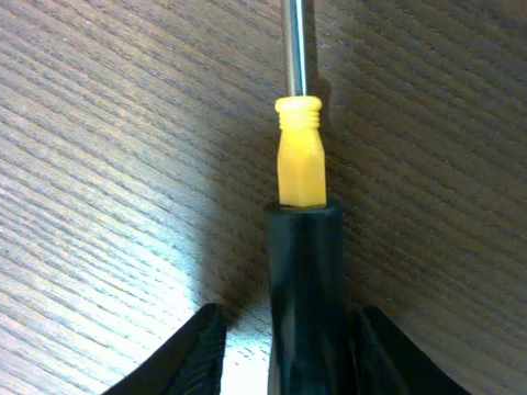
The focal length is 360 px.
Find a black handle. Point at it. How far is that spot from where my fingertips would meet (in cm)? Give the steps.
Where the fingertips would meet: at (288, 324), depth ≈ 9.5 cm
Black handle: at (310, 357), depth ≈ 7.9 cm
Forward = object depth - fingertip depth = 7.9 - 9.5 = -1.6 cm
Right of the fingertips ≈ 0.5 cm
Down from the fingertips ≈ 0.2 cm
Total distance = √(forward² + right² + down²) = √((-1.6)² + 0.5² + 0.2²) = 1.7 cm
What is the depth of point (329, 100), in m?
0.086
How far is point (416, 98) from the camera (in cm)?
8.5
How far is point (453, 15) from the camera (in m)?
0.081
